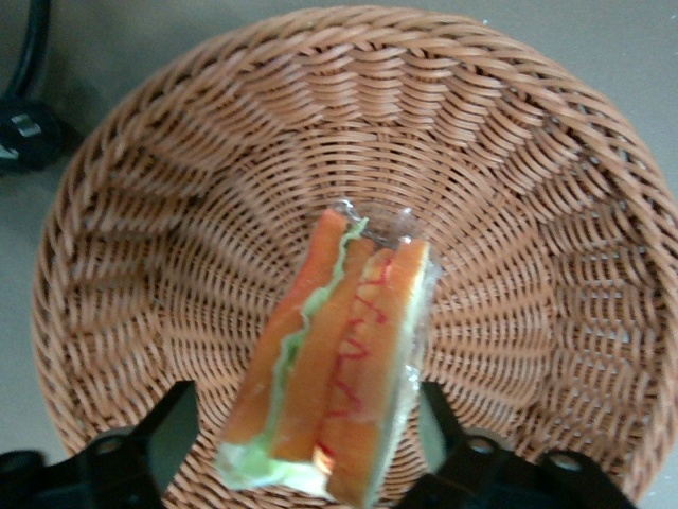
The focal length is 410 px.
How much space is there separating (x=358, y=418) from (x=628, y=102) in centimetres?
20.5

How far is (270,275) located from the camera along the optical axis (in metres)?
0.215

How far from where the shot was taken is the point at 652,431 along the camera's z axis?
7.11 inches

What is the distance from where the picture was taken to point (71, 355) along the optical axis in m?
0.194

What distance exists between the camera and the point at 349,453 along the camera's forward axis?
0.106 metres

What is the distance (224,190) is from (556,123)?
0.506 ft

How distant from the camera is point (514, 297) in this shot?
213 millimetres

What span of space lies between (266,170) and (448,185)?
91 mm

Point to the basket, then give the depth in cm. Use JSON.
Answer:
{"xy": [138, 266], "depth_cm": 21.1}

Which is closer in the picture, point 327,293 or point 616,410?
point 327,293

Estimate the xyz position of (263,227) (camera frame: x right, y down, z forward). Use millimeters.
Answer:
(-40, -17, 211)

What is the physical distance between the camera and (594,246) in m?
0.186

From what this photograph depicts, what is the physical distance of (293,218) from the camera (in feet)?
0.687

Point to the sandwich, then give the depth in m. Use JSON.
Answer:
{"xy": [334, 409], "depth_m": 0.115}

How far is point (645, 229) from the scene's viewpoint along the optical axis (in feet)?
0.537

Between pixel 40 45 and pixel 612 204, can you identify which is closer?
pixel 612 204

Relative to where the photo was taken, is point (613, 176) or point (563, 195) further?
point (563, 195)

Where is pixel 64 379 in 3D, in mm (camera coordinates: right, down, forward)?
(-131, 56, 192)
